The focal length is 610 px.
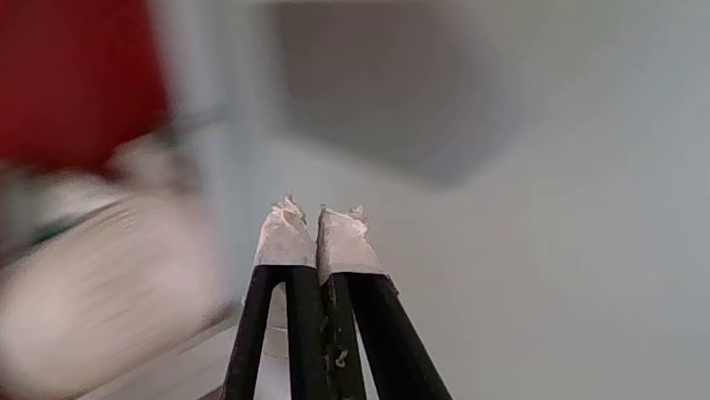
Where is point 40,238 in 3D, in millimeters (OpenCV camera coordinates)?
(-333, 40, 615)

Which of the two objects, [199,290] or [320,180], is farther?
[199,290]

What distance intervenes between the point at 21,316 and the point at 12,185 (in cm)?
13.8

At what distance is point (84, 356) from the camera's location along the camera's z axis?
2.147 feet

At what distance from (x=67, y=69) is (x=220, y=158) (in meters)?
0.221

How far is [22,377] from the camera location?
606 mm

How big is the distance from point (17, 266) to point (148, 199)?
159mm

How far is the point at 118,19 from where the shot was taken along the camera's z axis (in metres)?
0.717

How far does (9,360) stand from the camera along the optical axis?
1.957ft

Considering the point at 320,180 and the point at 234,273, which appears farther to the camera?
the point at 234,273

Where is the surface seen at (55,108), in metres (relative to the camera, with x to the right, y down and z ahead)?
(-0.349, -0.107, 0.690)

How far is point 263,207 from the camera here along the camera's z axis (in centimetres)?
65.2

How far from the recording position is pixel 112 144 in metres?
0.745

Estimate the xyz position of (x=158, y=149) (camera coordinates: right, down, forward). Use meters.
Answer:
(-0.236, -0.060, 0.727)

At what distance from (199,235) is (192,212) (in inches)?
1.19

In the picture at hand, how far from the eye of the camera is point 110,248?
0.655 meters

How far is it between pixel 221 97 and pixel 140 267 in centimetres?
22.1

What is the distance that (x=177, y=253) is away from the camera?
2.334ft

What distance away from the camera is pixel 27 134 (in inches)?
26.51

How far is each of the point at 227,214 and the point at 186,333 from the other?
0.564 ft
